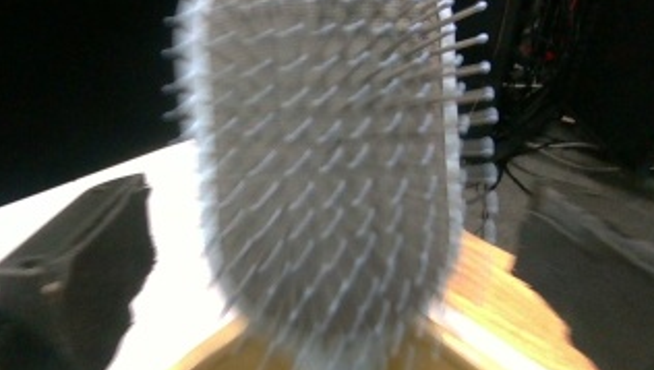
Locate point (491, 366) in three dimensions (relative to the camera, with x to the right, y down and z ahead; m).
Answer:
(0.042, 0.047, 0.120)

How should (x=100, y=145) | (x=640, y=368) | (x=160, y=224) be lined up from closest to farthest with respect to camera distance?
(x=640, y=368), (x=160, y=224), (x=100, y=145)

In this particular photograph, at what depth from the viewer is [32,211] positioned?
347 mm

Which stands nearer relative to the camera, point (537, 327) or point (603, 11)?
point (537, 327)

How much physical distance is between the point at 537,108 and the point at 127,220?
71.34 inches

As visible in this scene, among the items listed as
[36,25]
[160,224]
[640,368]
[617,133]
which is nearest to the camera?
[640,368]

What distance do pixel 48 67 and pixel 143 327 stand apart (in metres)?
0.360

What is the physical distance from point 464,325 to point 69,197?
1.053 ft

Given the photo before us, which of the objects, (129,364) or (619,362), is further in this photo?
(129,364)

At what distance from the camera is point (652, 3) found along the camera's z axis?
4.468 ft

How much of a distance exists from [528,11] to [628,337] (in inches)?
69.36

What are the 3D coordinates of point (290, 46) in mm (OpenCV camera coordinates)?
(-7, -28, 89)

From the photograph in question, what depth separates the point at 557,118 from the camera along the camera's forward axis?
1.921 metres

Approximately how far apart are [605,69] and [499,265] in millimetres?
1526

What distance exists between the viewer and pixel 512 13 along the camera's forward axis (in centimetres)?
124.4

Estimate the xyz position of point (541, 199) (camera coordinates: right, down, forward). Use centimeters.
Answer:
(4.0, 0.3, 8.7)

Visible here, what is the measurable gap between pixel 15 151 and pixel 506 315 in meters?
0.491

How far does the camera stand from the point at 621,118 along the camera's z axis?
58.68 inches

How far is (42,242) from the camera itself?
5.7 centimetres

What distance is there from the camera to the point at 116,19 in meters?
0.505

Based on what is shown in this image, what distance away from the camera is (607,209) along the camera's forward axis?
0.079 meters

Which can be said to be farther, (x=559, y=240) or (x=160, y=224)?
(x=160, y=224)

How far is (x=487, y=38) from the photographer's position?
50.37 inches
